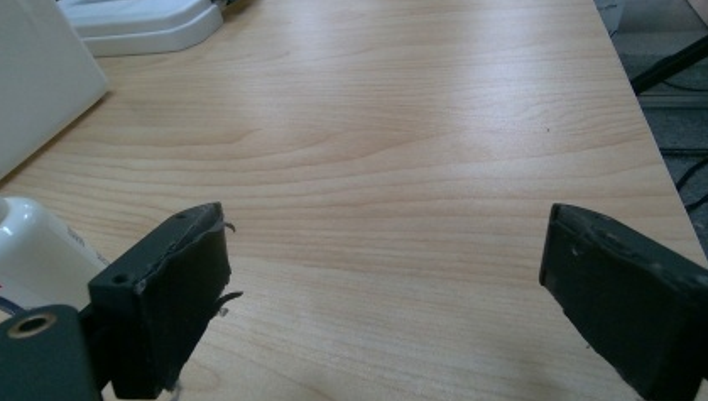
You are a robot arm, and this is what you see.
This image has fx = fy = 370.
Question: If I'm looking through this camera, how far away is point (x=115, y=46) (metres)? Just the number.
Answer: 0.331

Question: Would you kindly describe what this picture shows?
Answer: Two dark, worn gripper fingers are held open over a mostly bare, light wood-grain surface, with a few white objects along the left side and some dark cables beyond the right edge.

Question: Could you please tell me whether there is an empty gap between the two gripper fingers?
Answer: Yes, the gripper fingers are apart with nothing held between them.

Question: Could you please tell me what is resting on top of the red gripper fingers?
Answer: Nothing; the gripper fingers are black.

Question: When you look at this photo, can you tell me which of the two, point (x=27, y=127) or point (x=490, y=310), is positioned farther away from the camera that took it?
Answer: point (x=27, y=127)

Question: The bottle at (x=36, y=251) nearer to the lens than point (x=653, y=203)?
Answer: Yes.

